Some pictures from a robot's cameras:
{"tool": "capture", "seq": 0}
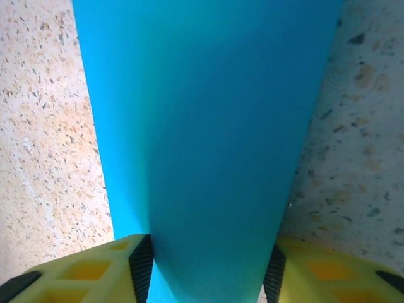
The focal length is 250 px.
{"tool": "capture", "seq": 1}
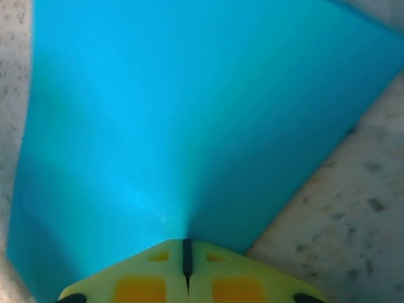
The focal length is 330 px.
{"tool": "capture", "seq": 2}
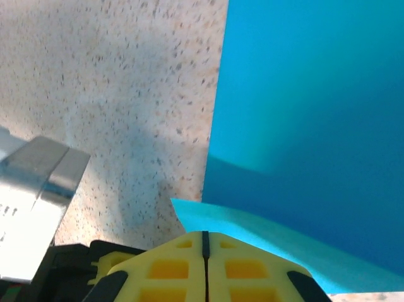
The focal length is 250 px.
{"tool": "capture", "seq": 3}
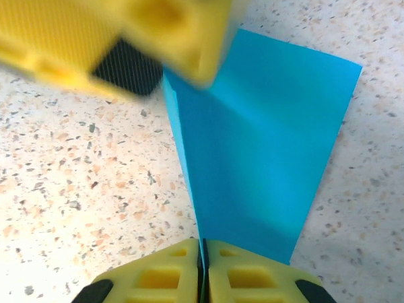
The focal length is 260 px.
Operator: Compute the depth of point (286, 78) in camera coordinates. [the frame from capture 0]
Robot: Around 62 mm.
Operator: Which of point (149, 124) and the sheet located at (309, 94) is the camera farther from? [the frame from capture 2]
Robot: Point (149, 124).
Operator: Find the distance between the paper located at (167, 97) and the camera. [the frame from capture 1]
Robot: Around 85 mm.
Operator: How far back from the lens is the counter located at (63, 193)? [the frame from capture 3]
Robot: Around 119 mm.
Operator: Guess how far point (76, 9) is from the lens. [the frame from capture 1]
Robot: Around 95 mm.
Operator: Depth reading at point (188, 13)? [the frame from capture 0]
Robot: Around 66 mm.
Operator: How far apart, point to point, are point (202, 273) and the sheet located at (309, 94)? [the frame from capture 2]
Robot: Around 75 mm.
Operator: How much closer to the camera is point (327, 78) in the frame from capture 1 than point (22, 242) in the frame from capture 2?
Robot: 25 mm.
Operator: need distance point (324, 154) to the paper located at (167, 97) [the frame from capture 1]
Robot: Around 40 mm.
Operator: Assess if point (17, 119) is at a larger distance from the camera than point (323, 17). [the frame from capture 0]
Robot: Yes.
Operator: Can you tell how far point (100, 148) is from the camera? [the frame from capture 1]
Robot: Around 108 mm.
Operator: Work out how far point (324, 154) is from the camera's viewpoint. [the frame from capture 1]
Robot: Around 66 mm.
